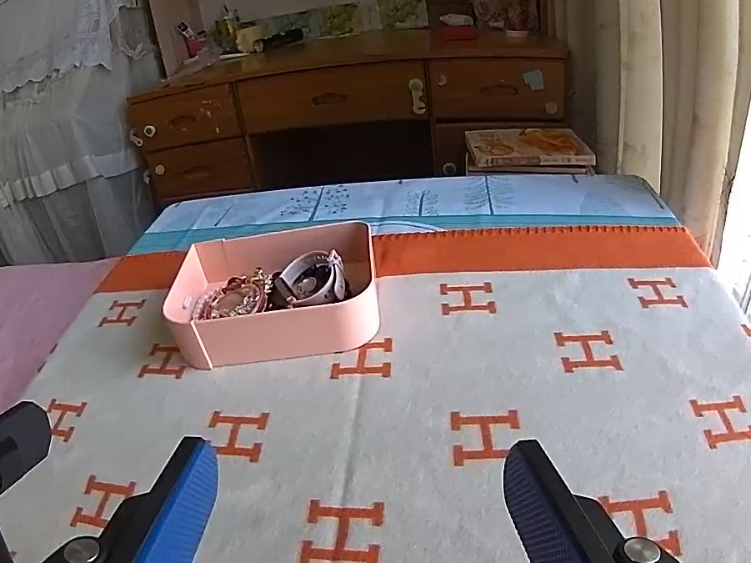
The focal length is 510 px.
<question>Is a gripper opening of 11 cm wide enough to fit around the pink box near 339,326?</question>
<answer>Nope.</answer>
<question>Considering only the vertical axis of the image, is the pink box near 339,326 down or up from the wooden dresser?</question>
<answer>Down.</answer>
